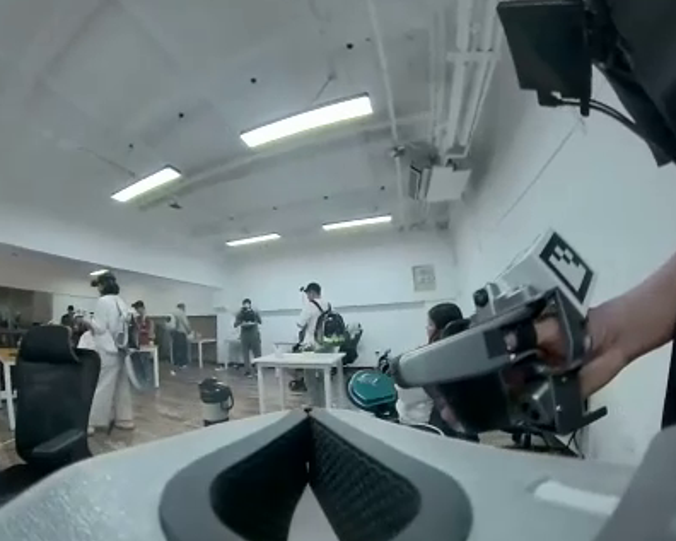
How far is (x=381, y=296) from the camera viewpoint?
538.6 cm

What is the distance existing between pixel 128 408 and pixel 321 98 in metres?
4.27

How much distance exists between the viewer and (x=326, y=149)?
358.6cm

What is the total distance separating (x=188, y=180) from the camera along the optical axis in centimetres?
385.6

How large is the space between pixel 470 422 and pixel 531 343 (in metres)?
0.08

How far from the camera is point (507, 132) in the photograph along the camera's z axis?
2.30 meters

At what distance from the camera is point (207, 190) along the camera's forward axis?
4.22 metres

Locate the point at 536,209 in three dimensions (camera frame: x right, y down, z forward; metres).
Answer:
(1.785, -0.564, 2.031)

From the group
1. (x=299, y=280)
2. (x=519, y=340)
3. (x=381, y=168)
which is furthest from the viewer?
(x=299, y=280)

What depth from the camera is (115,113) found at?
2353 mm

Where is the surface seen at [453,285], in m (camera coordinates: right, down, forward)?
(2.356, 0.295, 5.104)

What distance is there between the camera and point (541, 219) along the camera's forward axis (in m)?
1.97

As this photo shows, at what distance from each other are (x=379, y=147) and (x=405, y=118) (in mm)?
665

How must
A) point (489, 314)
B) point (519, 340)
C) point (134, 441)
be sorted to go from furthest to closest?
point (134, 441)
point (489, 314)
point (519, 340)

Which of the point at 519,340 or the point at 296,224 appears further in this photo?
the point at 296,224

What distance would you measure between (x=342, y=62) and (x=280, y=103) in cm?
90.5

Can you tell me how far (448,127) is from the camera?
2.48 metres

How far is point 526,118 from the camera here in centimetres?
189.6

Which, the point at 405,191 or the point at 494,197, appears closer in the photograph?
the point at 494,197

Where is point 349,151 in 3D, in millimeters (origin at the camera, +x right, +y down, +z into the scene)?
(184, -1778, 3687)

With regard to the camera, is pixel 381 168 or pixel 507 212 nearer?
pixel 507 212

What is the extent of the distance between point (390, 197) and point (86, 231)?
18.098ft

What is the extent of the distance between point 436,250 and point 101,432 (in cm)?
613.2
